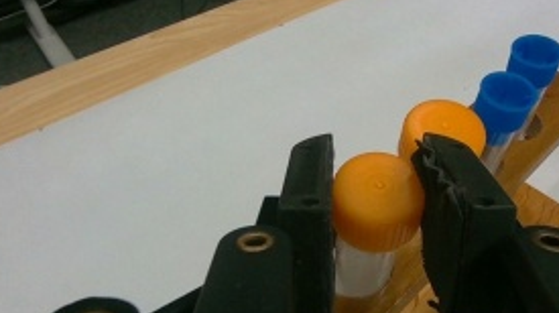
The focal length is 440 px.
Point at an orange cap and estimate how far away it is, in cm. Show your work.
Pixel: (379, 196)
Opposite edges: (379, 153), (379, 251)
Size in pixels = 251 - 153 = 98 px
True size ~ 1.9 cm
Distance = focal length * true size / size in pixels = 440 * 1.9 / 98 = 8.5 cm
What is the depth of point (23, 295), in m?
0.209
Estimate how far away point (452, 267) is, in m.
0.076
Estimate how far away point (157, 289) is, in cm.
21.3
